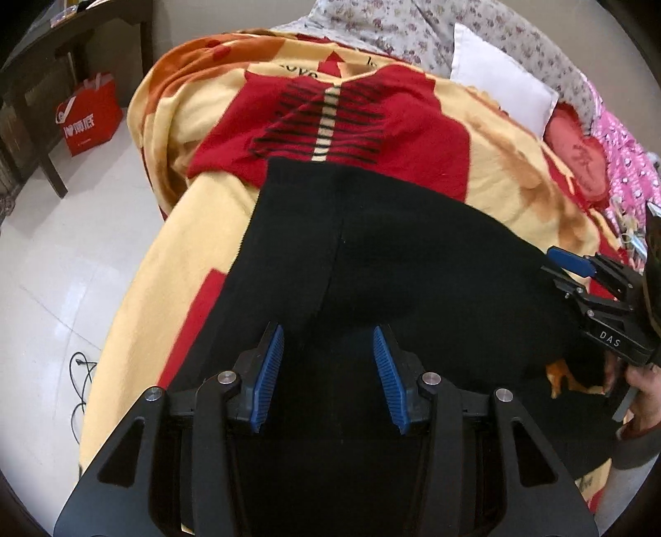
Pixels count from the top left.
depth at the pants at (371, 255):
15.3 cm
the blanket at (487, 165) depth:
18.2 cm
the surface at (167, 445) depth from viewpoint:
5.2 cm
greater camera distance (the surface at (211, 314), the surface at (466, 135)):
The surface at (466, 135)
